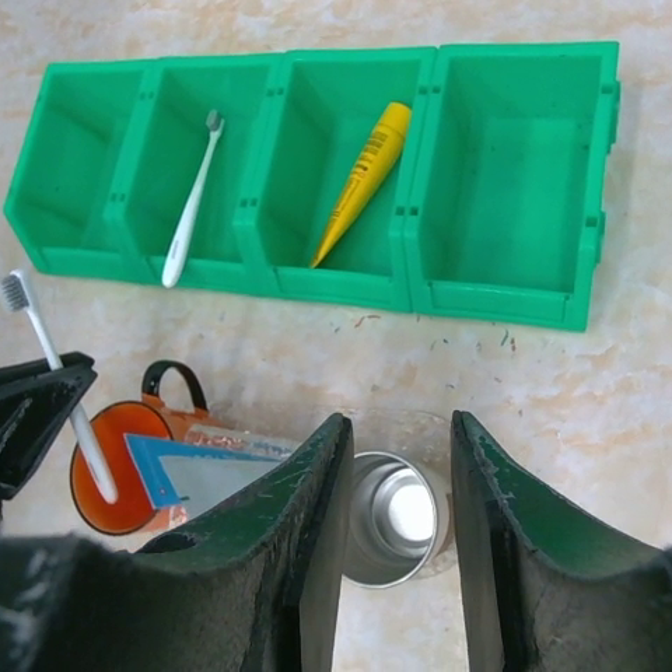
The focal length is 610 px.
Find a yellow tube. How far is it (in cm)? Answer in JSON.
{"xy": [385, 140], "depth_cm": 46.7}
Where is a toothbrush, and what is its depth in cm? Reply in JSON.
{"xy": [18, 300], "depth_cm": 33.1}
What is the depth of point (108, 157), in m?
0.585
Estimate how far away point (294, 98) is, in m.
0.453
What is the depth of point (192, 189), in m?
0.531
